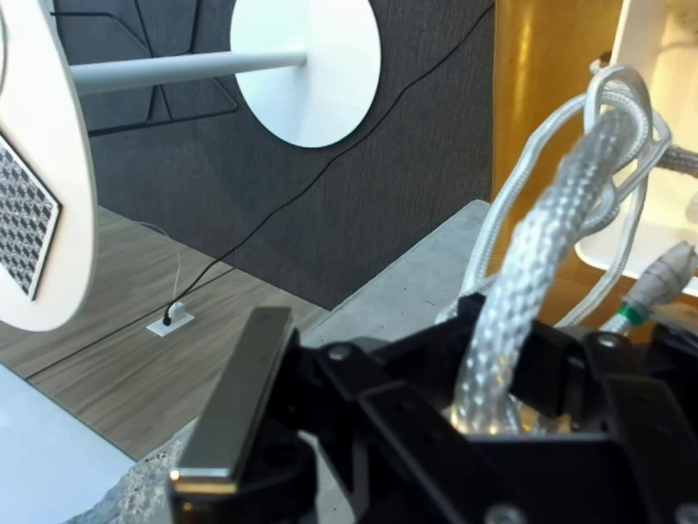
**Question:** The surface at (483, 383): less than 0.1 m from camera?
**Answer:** No.

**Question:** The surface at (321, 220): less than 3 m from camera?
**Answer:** Yes.

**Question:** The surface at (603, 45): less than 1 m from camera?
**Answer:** Yes.

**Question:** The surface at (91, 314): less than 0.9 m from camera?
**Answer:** No.

